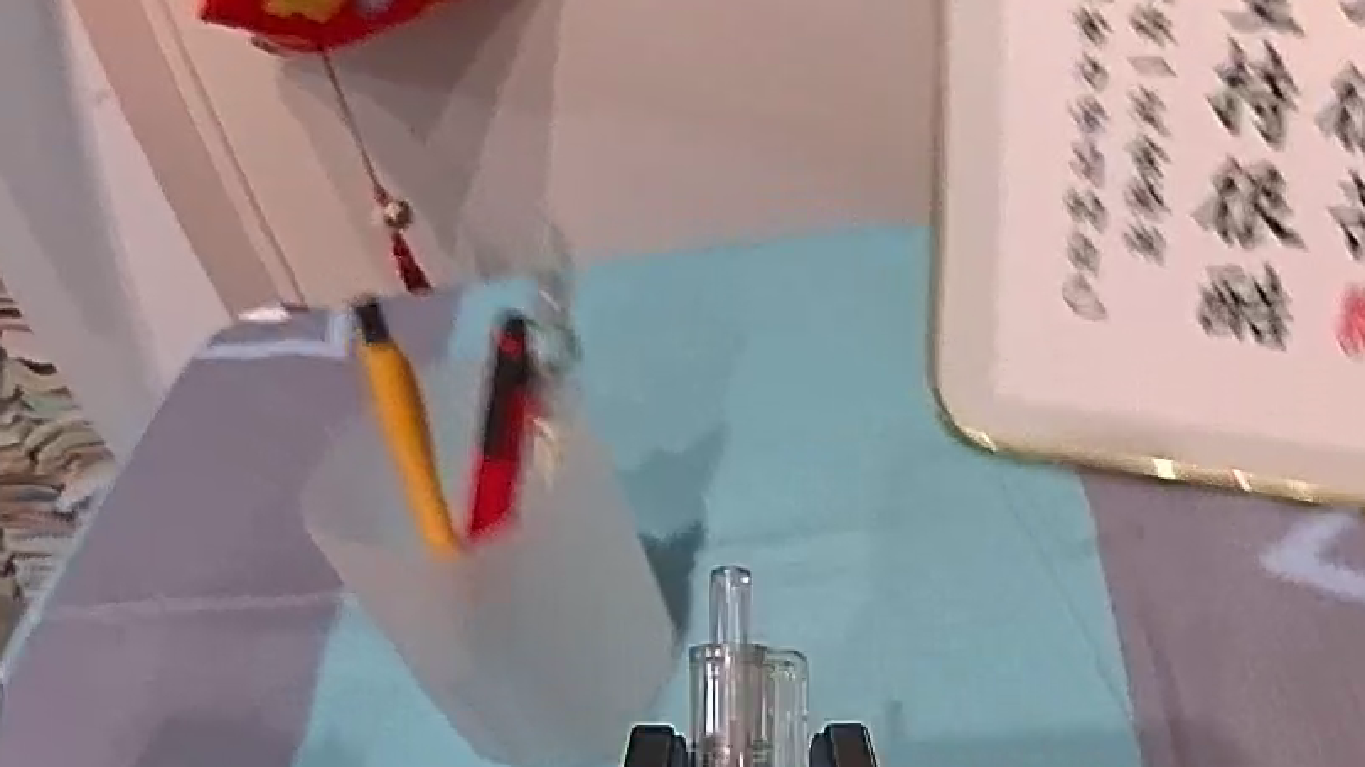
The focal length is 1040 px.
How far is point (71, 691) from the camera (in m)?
0.34
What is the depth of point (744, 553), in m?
0.33
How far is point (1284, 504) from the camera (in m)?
0.29
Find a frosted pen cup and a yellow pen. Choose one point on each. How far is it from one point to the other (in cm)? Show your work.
Frosted pen cup: pixel (503, 602), depth: about 23.0 cm
Yellow pen: pixel (401, 434), depth: about 25.7 cm
Gap across the image: about 5.2 cm
Depth gap = 25.7 - 23.0 = 2.7 cm
Distance = sqrt(gap across the image^2 + depth gap^2) = sqrt(5.2^2 + 2.7^2) = 5.9 cm
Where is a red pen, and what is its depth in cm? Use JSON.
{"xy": [503, 434], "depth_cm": 25.9}
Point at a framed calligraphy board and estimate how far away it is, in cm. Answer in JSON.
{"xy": [1232, 95], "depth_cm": 26.2}
